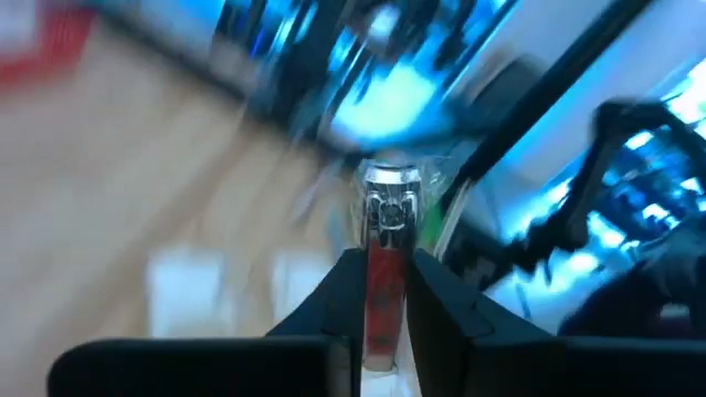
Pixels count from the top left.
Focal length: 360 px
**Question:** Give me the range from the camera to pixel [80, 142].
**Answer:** 16.4 inches.

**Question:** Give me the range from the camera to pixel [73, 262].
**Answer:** 12.7 inches.

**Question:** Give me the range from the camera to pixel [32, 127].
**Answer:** 15.6 inches.

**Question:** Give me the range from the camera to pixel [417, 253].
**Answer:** 3.9 inches.

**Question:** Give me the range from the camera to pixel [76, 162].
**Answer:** 15.6 inches.

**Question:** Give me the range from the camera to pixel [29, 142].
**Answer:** 15.1 inches.

